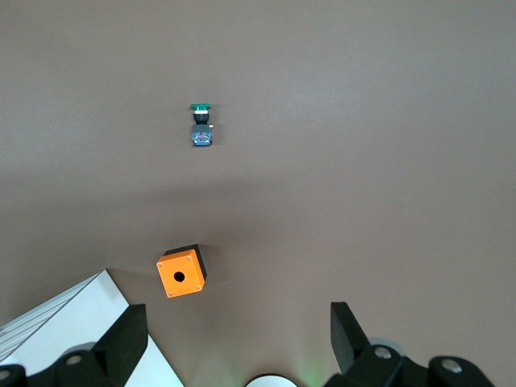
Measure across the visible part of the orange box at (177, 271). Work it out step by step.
Real size: about 8.6 cm
Edge pixels: (160, 276), (203, 266)
Size in the image = sqrt((203 - 160)^2 + (276 - 266)^2) = 44 px
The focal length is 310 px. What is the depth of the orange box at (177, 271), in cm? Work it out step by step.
Distance from the camera = focal length * real size / size in the image = 310 * 8.6 / 44 = 60.6 cm
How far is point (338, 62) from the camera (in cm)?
58.3
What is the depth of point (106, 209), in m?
0.649
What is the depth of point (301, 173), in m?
0.627
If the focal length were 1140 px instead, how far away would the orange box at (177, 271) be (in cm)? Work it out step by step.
Distance from the camera = focal length * real size / size in the image = 1140 * 8.6 / 44 = 222.8 cm
